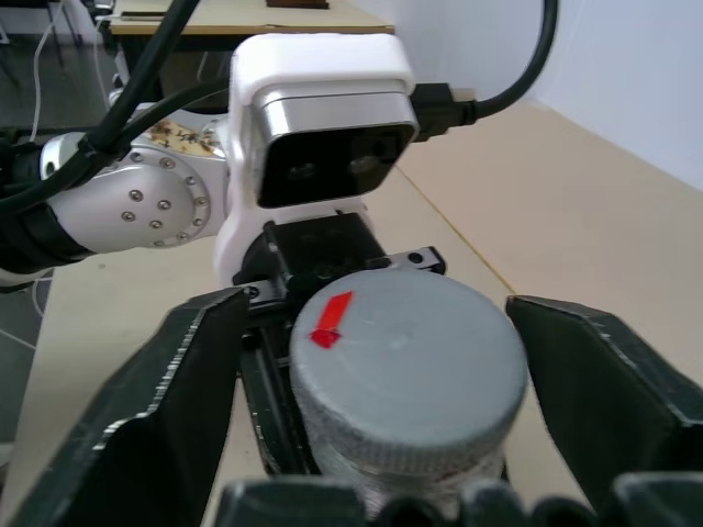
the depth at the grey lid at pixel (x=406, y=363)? I'd estimate 8.4 cm.
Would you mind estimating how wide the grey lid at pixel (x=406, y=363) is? About 4.6 cm, judging by the image.
